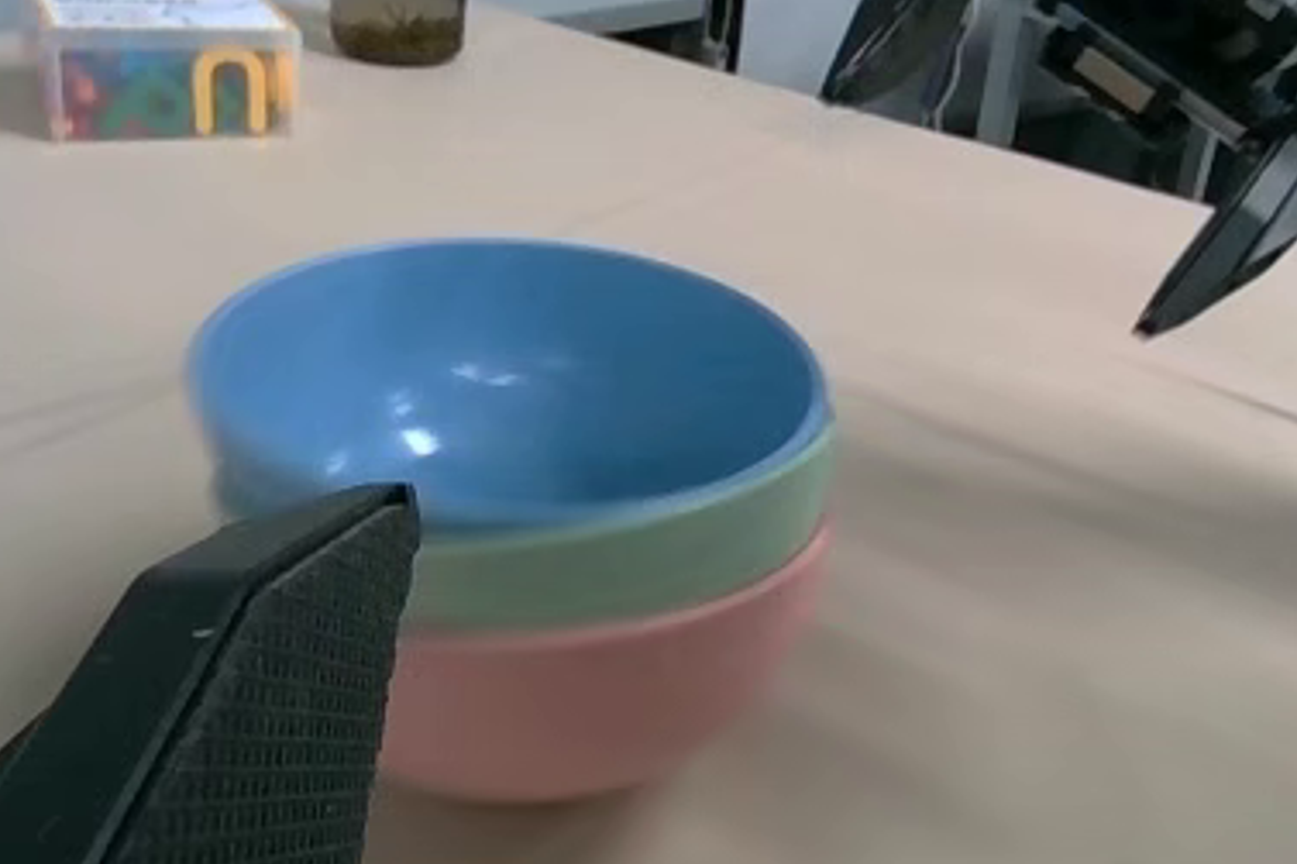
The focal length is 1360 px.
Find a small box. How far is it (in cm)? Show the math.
Location: (159, 56)
Endpoints: (39, 58), (297, 58)
Apparent size = 297 − 39 = 258 px
True size ≈ 11.5 cm
Depth = focal length × true size ÷ apparent size = 1360 × 11.5 ÷ 258 = 60.6 cm
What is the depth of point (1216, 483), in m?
0.466
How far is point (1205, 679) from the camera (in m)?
0.364
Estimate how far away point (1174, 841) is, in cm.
31.1
